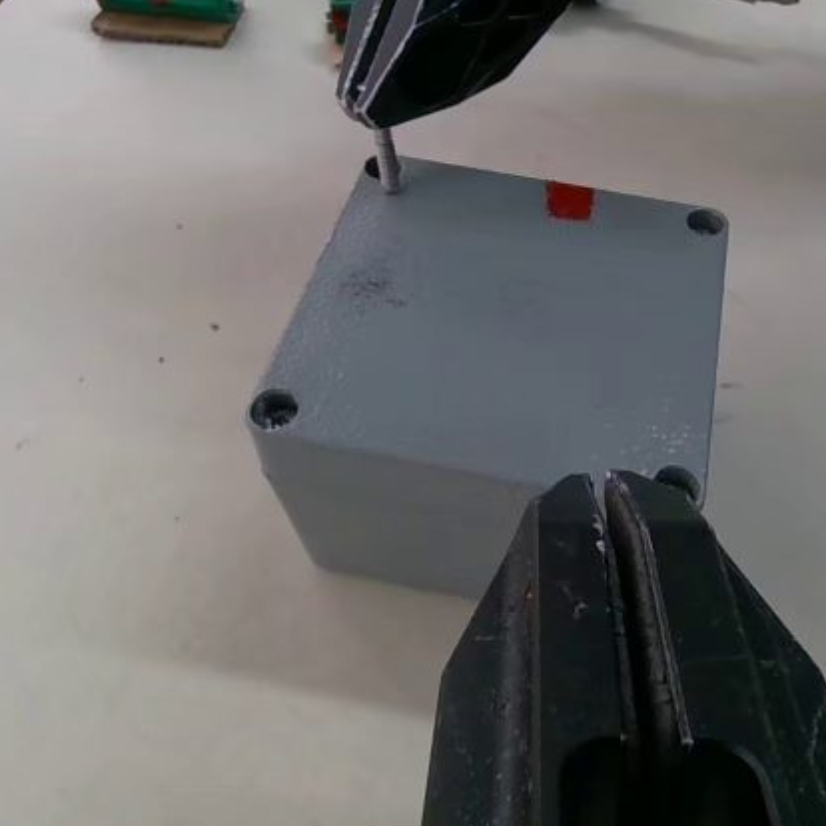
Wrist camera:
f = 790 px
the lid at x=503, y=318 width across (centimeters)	7.4
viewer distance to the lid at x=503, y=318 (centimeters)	14.1
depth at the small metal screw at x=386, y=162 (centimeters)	15.5
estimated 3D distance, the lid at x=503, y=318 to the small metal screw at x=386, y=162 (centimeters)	4.3
